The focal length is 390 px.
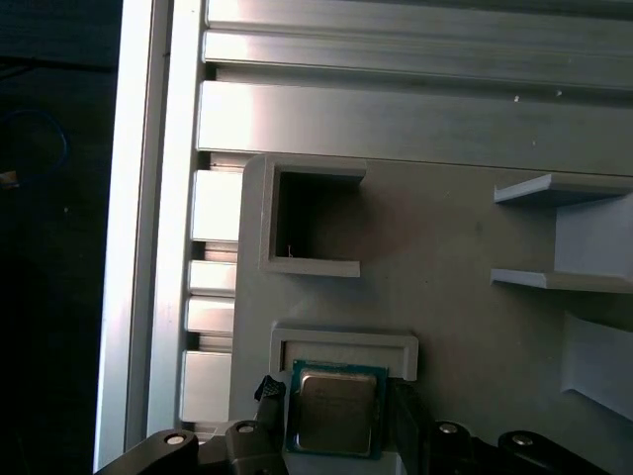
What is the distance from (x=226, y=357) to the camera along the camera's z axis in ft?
0.56

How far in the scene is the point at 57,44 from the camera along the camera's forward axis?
1040 millimetres

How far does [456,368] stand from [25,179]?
123.4 cm

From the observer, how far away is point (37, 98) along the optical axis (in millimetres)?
1041

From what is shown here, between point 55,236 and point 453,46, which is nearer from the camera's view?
point 453,46

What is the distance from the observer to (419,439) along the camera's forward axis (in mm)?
110

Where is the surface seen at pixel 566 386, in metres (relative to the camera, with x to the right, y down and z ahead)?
(0.107, 0.062, 0.165)

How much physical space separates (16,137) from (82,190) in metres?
0.23

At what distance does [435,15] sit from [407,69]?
2.8 centimetres

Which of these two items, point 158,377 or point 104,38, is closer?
point 158,377

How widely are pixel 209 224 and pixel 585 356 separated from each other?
0.17 metres

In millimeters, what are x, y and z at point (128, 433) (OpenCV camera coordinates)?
(-84, 85, 171)

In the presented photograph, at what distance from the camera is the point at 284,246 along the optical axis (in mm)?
148

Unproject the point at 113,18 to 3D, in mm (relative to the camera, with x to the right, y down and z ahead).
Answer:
(-547, -601, 1038)

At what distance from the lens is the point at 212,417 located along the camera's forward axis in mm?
172

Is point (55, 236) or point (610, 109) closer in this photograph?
point (610, 109)

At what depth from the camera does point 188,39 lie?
0.568 ft

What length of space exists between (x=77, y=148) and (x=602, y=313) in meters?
1.19

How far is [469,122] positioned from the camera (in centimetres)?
17.2

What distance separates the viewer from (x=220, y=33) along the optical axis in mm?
173

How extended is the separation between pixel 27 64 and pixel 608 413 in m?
1.36
